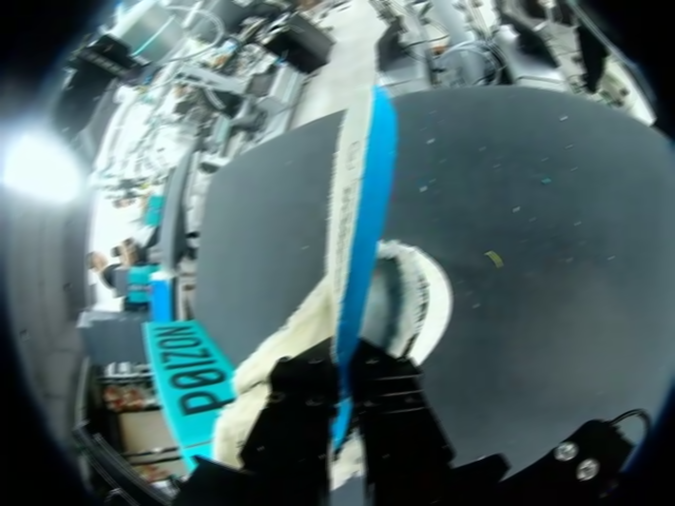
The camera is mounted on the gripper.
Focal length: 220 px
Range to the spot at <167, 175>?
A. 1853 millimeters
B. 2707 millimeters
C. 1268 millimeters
A. 1853 millimeters
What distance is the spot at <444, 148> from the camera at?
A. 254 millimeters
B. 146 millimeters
B. 146 millimeters
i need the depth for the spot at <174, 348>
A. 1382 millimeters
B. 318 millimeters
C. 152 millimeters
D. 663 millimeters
B. 318 millimeters
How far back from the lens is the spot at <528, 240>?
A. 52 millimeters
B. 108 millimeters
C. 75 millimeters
B. 108 millimeters
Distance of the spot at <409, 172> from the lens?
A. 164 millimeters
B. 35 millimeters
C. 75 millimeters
A. 164 millimeters
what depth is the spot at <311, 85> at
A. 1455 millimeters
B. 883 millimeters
A. 1455 millimeters
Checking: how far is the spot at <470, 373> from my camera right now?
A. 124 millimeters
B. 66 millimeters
A. 124 millimeters
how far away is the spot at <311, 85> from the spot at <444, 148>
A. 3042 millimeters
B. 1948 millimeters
B. 1948 millimeters
